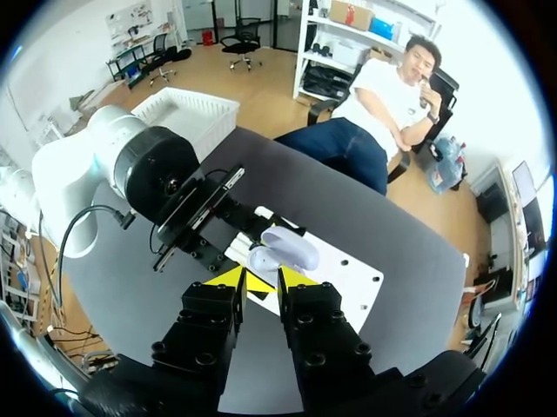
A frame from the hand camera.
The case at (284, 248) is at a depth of 13 cm.
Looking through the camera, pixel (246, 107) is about 174 cm away.
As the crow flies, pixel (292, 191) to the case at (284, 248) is 26 cm.
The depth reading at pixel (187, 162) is 14 cm.
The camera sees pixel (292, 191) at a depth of 39 cm.
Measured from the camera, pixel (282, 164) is 42 cm away.
